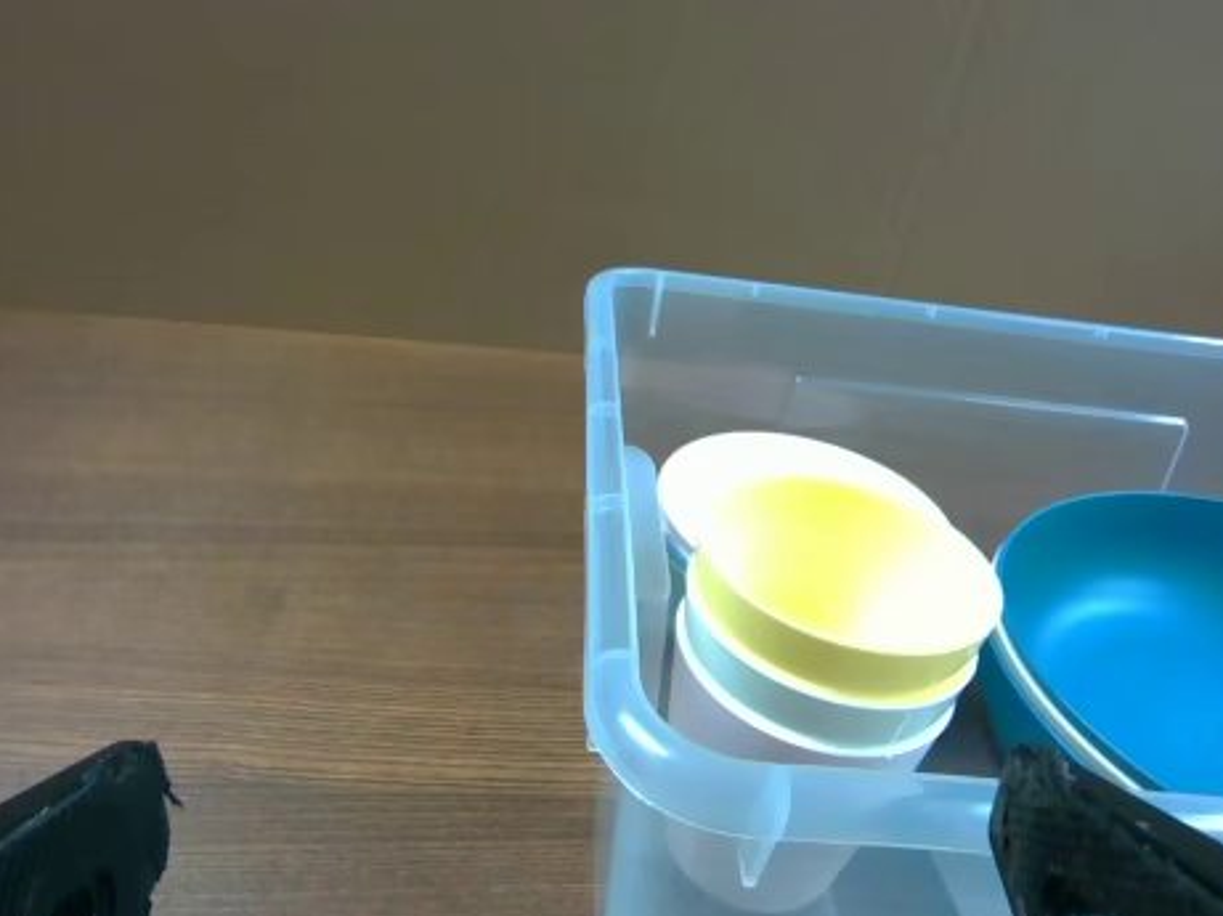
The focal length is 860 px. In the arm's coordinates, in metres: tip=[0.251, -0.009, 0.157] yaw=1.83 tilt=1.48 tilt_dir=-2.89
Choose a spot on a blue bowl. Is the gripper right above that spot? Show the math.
Blue bowl: pixel (1211, 638)
Spot straight below the gripper: below the picture
Offset right in the picture ≈ 0.283 m
Offset up in the picture ≈ 0.213 m
Picture right, in the arm's axes = (cos(yaw), sin(yaw)) = (cos(1.83), sin(1.83)) = (-0.256, 0.967)
Picture up, in the arm's axes = (-sin(yaw), cos(yaw)) = (-0.967, -0.256)
Move = offset right × picture right + offset up × picture up = 0.283 × (-0.256, 0.967) + 0.213 × (-0.967, -0.256) = (-0.278, 0.219) m
Goal = tip + move = (0.251, -0.009) + (-0.278, 0.219) = (-0.027, 0.210) m
Distance to move = √((-0.278)² + 0.219²) = 0.354 m
Lined up (within 0.02 m)? 0.354 ≥ 0.02, so no
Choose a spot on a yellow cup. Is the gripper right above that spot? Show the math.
Yellow cup: pixel (852, 588)
Spot straight below the gripper: below the picture
Offset right in the picture ≈ 0.077 m
Offset up in the picture ≈ 0.114 m
Picture right, in the arm's axes = (cos(yaw), sin(yaw)) = (cos(1.83), sin(1.83)) = (-0.256, 0.967)
Picture up, in the arm's axes = (-sin(yaw), cos(yaw)) = (-0.967, -0.256)
Move = offset right × picture right + offset up × picture up = 0.077 × (-0.256, 0.967) + 0.114 × (-0.967, -0.256) = (-0.130, 0.045) m
Goal = tip + move = (0.251, -0.009) + (-0.130, 0.045) = (0.121, 0.036) m
Distance to move = √((-0.130)² + 0.045²) = 0.138 m
Lined up (within 0.02 m)? 0.138 ≥ 0.02, so no
